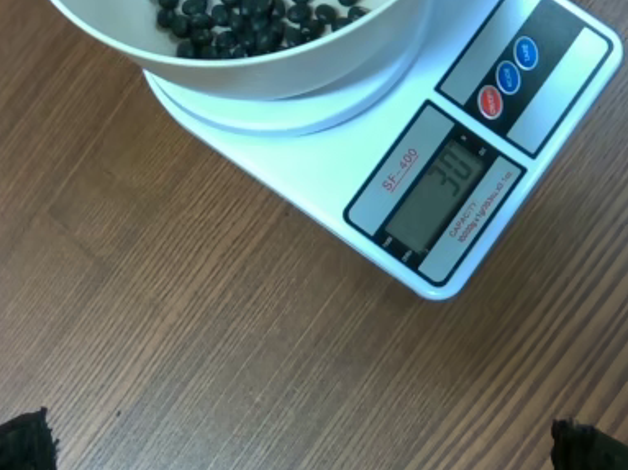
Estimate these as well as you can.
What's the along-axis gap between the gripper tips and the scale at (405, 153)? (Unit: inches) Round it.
I'd say 7 in.

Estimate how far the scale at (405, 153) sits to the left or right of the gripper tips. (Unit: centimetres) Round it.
For the scale at (405, 153): 4 cm right.

